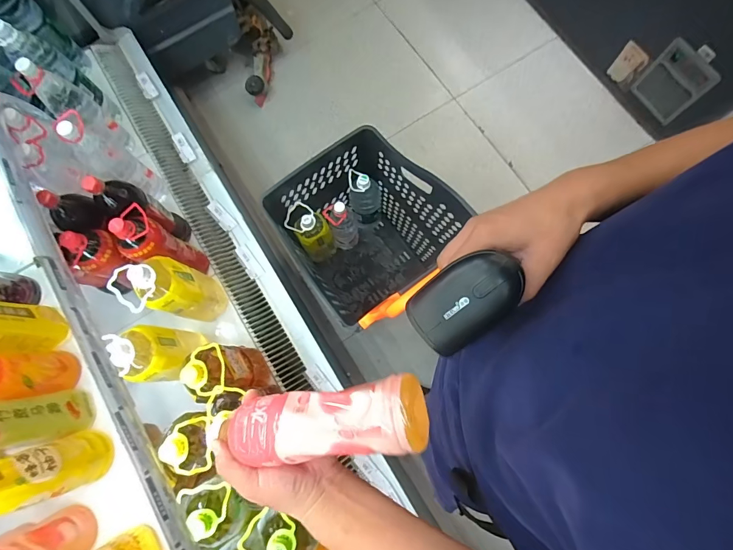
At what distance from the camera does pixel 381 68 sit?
6.008ft

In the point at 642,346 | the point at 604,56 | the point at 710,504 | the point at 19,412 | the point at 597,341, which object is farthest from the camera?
the point at 604,56

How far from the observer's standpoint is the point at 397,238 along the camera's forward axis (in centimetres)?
148.6

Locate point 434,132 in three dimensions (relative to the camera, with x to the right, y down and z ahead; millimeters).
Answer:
(316, -659, 1755)

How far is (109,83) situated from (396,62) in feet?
3.989

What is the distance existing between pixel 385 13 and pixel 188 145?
1334 mm

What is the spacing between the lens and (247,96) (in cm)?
185.4

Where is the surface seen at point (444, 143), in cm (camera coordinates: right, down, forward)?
(35.8, -60.3, 174.1)

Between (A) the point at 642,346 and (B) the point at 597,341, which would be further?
(B) the point at 597,341

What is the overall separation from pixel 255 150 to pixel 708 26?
6.005 ft

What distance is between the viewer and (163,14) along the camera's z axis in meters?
1.355

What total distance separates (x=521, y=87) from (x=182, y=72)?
1521mm

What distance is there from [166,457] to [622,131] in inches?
80.82

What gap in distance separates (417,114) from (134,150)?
3.869 feet

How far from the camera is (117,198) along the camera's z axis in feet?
2.597

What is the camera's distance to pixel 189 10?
1410 millimetres

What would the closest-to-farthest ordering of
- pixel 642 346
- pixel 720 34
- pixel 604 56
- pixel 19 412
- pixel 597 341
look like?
pixel 642 346, pixel 597 341, pixel 19 412, pixel 720 34, pixel 604 56

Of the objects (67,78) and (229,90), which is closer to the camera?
(67,78)

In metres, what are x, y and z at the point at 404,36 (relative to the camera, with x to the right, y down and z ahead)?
(0.187, -1.158, 1.847)

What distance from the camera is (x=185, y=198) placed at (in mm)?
1114

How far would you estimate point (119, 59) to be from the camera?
1.258 meters

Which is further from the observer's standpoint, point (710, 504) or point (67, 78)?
point (67, 78)

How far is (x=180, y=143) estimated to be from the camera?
115.9 centimetres
